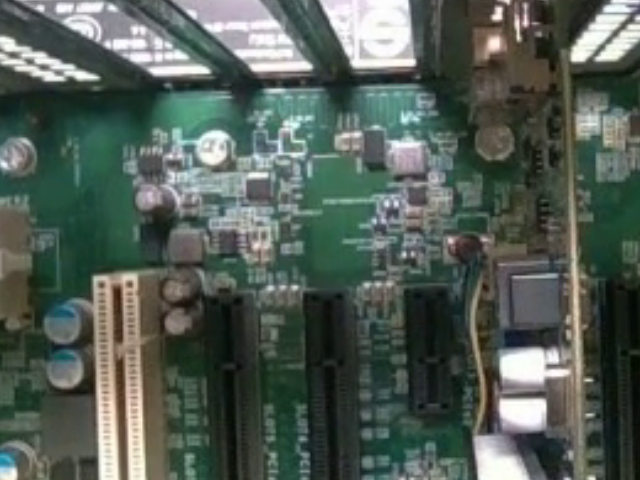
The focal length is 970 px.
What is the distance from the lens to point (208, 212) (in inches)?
8.22

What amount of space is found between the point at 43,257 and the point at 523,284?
112 millimetres

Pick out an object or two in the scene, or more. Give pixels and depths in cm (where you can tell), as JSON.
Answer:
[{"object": "motherboard", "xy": [323, 244], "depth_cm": 20.6}, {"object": "gpu", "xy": [525, 387]}]

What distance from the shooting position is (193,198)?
0.687 feet

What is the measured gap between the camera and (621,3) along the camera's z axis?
0.448 feet

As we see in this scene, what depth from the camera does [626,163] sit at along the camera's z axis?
0.650 feet

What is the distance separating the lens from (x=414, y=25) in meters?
0.156

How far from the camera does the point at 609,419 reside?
197 millimetres

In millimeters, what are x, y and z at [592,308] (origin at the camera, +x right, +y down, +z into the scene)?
(57, 14, 198)

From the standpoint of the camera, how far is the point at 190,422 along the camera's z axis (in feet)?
0.687

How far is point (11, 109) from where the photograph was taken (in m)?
0.213

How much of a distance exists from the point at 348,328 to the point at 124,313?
45 mm

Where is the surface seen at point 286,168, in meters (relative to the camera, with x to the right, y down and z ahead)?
(-0.006, -0.015, 0.207)

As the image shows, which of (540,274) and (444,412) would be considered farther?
(444,412)

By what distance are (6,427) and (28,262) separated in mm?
35

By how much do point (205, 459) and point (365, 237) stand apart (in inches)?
2.27
